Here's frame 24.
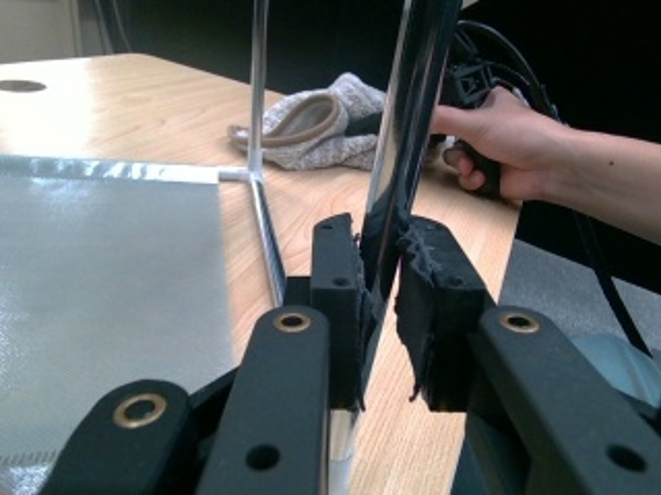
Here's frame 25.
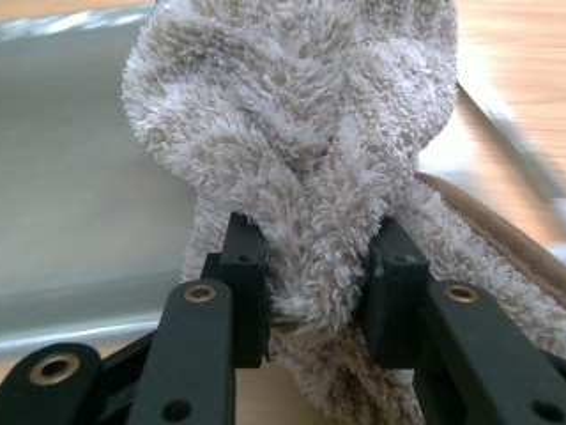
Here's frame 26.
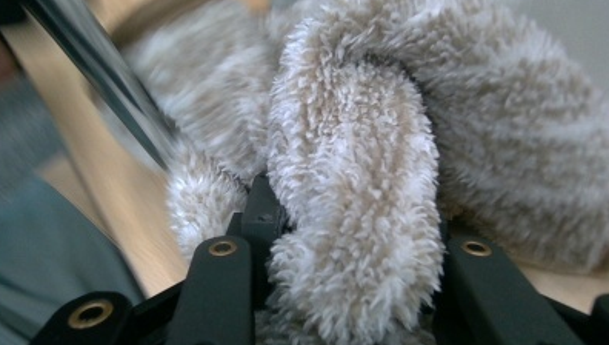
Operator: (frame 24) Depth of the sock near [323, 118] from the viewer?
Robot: 41.0 centimeters
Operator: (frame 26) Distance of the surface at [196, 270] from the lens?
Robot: 6.3 centimeters
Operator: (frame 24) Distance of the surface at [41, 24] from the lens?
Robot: 159.1 centimeters
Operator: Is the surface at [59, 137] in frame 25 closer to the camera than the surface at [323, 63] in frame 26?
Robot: no
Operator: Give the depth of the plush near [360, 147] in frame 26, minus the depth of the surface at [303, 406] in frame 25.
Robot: -4.3 centimeters
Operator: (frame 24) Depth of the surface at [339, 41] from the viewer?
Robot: 110.9 centimeters
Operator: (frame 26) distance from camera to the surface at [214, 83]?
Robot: 9.6 centimeters
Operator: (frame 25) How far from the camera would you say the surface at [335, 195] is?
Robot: 8.3 centimeters
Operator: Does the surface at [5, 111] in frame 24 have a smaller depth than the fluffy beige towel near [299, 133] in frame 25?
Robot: no
